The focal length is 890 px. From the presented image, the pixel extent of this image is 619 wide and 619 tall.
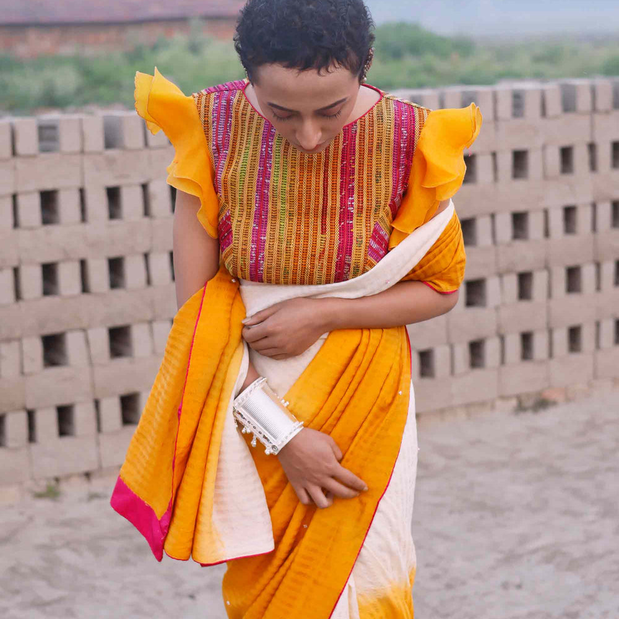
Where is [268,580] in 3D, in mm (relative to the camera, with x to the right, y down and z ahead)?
(-74, 485, 1599)

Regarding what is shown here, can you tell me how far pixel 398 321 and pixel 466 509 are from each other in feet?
6.99

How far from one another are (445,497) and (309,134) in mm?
2560

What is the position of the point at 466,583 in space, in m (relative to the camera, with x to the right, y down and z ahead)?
(0.52, 0.91, 2.98)

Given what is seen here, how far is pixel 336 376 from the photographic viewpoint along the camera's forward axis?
5.04ft

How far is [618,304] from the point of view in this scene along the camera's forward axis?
4.51 m

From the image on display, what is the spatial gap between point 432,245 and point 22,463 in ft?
8.21

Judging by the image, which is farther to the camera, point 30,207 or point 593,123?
point 593,123

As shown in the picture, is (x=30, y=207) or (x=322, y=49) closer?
(x=322, y=49)

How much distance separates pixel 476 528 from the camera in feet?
11.0

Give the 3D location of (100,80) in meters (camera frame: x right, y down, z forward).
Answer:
(-2.64, -2.89, 11.27)

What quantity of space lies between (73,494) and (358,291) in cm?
247

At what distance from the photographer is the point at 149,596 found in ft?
9.66

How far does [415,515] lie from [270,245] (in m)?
2.23

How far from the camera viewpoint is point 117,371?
3.62m

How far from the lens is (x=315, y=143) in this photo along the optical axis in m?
1.34

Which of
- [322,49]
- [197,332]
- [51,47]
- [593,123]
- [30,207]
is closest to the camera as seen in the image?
[322,49]

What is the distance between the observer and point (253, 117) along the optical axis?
1468 millimetres

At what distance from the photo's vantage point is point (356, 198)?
148 cm

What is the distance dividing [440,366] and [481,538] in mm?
1080

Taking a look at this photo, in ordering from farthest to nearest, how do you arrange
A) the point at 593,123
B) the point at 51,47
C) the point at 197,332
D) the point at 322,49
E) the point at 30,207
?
the point at 51,47, the point at 593,123, the point at 30,207, the point at 197,332, the point at 322,49

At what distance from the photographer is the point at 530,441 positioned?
413 cm

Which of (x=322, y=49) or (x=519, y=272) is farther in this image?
(x=519, y=272)
